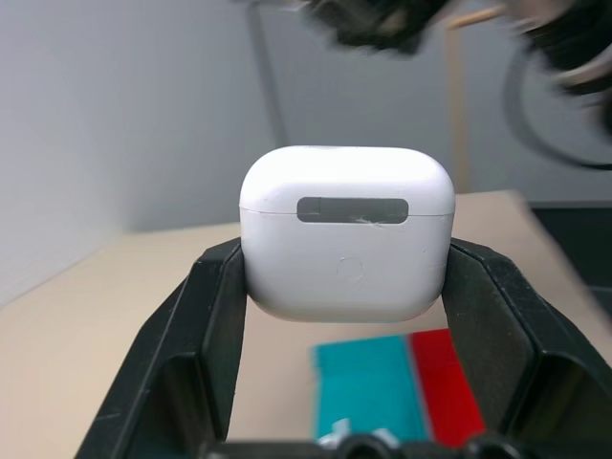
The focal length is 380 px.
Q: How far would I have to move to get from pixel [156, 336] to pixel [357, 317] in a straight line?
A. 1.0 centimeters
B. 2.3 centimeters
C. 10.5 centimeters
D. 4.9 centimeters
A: D
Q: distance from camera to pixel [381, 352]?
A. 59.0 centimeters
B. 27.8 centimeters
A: B
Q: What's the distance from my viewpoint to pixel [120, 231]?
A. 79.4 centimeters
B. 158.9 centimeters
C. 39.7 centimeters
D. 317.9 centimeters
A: A
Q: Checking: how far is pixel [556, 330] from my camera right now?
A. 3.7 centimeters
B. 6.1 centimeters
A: B
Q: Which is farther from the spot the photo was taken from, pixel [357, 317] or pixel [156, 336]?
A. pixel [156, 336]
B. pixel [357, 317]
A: B
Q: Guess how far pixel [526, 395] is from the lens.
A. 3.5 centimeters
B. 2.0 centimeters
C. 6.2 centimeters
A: C
